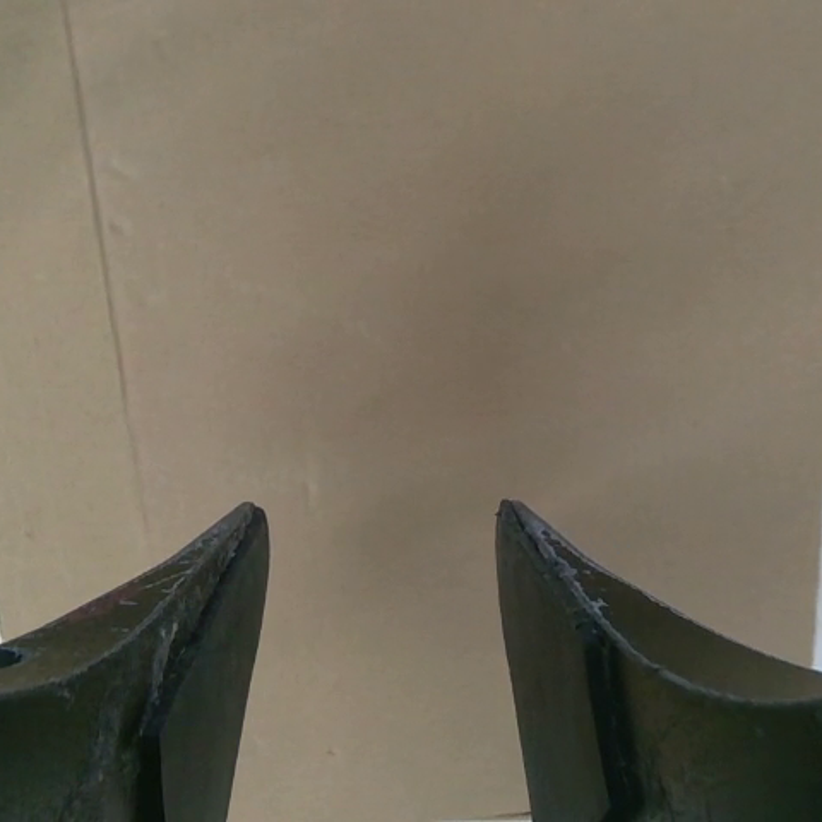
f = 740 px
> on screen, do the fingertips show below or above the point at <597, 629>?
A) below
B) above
B
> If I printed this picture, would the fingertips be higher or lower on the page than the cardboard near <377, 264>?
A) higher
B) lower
B
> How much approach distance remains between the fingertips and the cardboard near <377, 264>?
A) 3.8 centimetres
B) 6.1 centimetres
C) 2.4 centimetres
B
